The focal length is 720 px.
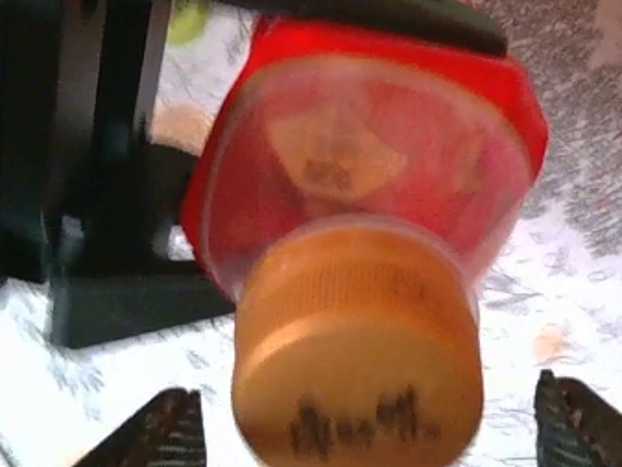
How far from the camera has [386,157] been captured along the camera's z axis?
0.365ft

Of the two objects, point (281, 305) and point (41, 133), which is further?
point (41, 133)

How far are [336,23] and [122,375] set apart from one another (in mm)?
266

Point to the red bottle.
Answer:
(373,143)

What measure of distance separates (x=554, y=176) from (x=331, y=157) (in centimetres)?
21.4

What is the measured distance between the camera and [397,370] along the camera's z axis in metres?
0.082

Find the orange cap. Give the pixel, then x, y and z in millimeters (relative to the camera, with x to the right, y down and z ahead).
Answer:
(353, 362), at (5, 14, 82)

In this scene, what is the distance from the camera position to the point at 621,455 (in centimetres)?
6.9

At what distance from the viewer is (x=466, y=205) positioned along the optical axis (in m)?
0.116

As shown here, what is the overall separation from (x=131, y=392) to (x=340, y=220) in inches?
10.77

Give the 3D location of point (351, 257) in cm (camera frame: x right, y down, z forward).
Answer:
(0.5, 0.3, 8.7)

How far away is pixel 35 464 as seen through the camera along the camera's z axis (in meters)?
0.353

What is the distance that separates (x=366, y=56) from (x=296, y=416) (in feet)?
0.190

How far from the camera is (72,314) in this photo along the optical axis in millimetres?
160

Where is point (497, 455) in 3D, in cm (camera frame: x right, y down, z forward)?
(7.6, 9.0, 29.5)

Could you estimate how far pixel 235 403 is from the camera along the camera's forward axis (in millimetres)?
87

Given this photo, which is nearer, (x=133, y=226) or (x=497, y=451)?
(x=133, y=226)

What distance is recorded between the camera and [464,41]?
4.87 inches

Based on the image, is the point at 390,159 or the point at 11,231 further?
the point at 11,231
